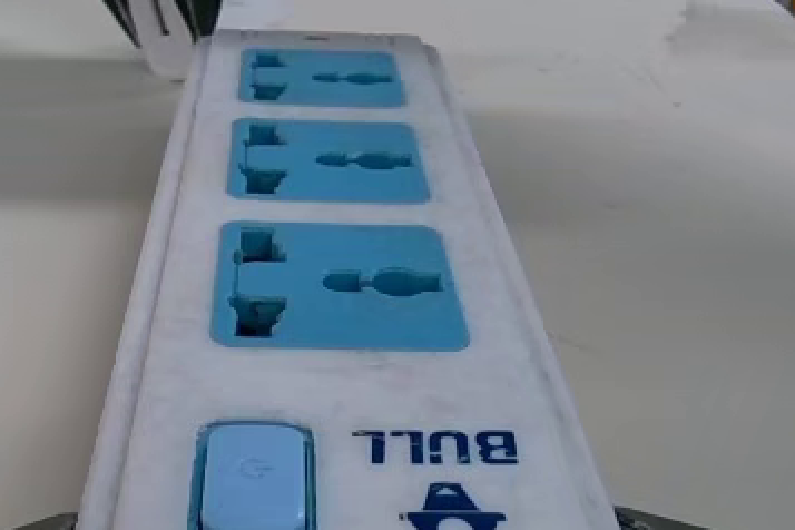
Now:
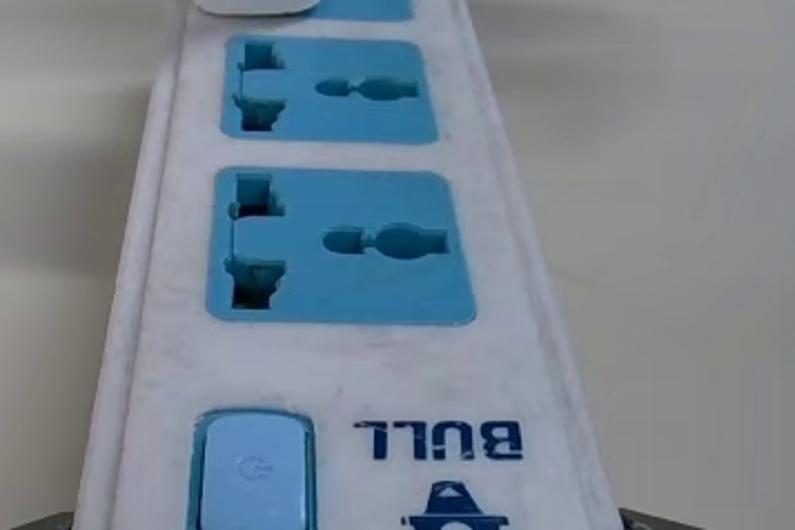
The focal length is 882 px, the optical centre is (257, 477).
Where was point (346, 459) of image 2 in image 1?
moved
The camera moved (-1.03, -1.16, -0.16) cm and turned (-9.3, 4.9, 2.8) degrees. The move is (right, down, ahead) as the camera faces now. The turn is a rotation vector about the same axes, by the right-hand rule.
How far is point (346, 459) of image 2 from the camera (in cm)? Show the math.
Same point in image 1: it moved, so can't triangulate
Depth ≈ 9.4 cm
